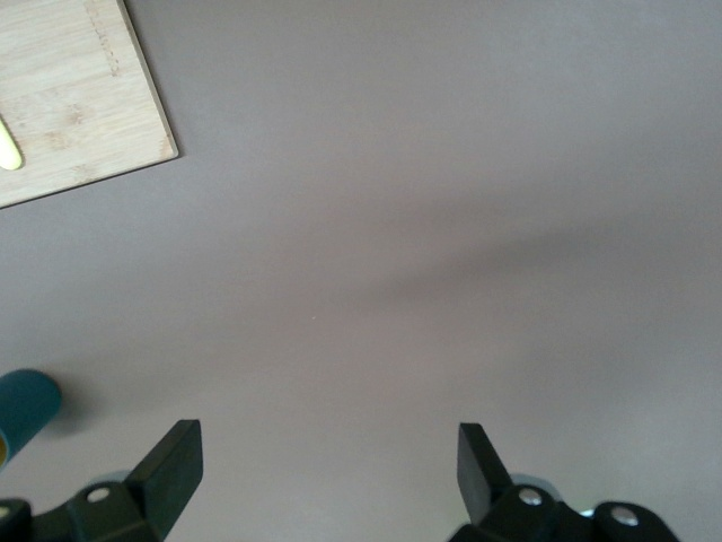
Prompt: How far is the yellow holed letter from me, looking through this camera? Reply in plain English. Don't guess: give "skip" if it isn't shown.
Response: skip

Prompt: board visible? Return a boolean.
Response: true

